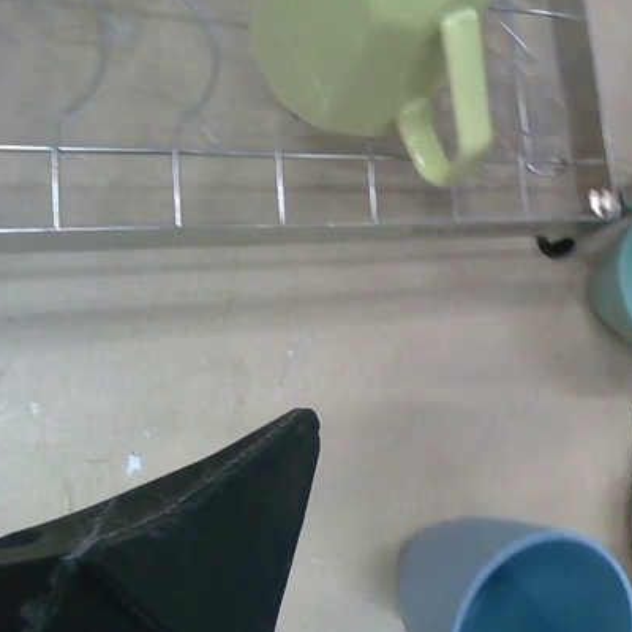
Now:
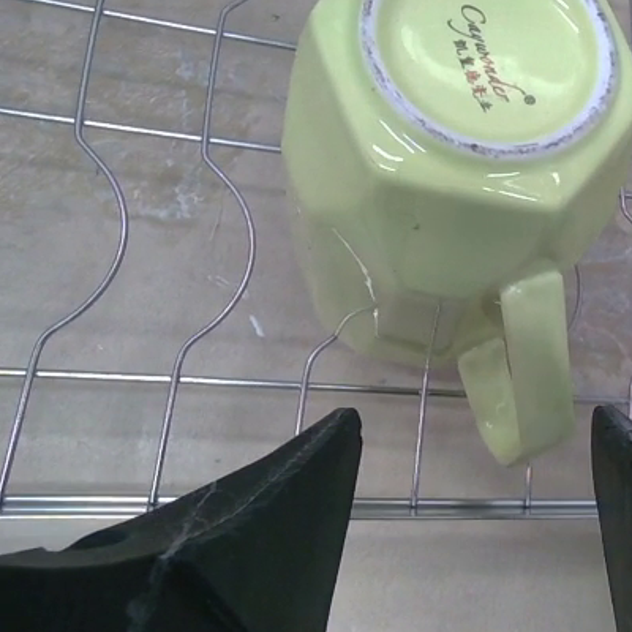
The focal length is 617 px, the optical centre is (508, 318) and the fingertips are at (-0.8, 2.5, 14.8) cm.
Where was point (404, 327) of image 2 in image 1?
[365, 77]
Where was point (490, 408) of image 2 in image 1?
[424, 152]
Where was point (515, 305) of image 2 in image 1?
[451, 33]
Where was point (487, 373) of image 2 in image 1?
[419, 128]
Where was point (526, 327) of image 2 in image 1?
[459, 51]
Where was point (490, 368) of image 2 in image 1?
[421, 124]
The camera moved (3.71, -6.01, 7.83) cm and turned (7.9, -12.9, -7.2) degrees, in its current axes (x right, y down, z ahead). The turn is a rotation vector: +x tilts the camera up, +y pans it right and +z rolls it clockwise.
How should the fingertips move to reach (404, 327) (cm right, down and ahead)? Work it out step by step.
In image 1: (365, 77)
Lens distortion: small
Corrected for the turn = (365, 77) rotated by (-7.9, 12.9, 7.2) degrees = (533, 168)
Parallax in y = 168 - 327 = -159 px
Pixels from centre = 168 - 318 = -150 px
Depth = (focal length × move down - pixels from centre × move ahead) / parallax = (617 × (-6.01) - (-150) × 7.83) / (-159) = (-3708.17 - (-1174.5)) / (-159) = -2533.67 / (-159) = 15.9 cm
Right of the camera = (x - centre x) × depth / focal length = (404 - 508) × 15.9 / 617 = -2.7 cm
Down from the camera = (y - centre y) × depth / focal length = (327 - 318) × 15.9 / 617 = 0.2 cm
From the fingertips = (right, down, depth) - fingertips = (-2.7, 0.2, 15.9) - (-0.8, 2.5, 14.8) = (-1.9, -2.3, 1.1) cm
Between the fingers? no
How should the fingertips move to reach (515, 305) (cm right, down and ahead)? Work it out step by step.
In image 1: (451, 33)
Lens distortion: small
Corrected for the turn = (451, 33) rotated by (-7.9, 12.9, 7.2) degrees = (619, 132)
Parallax in y = 132 - 305 = -173 px
Pixels from centre = 132 - 318 = -186 px
Depth = (focal length × move down - pixels from centre × move ahead) / parallax = (617 × (-6.01) - (-186) × 7.83) / (-173) = (-3708.17 - (-1456.38)) / (-173) = -2251.79 / (-173) = 13.0 cm
Right of the camera = (x - centre x) × depth / focal length = (515 - 508) × 13.0 / 617 = 0.1 cm
Down from the camera = (y - centre y) × depth / focal length = (305 - 318) × 13.0 / 617 = -0.3 cm
From the fingertips = (right, down, depth) - fingertips = (0.1, -0.3, 13.0) - (-0.8, 2.5, 14.8) = (0.9, -2.8, -1.8) cm
Between the fingers? no
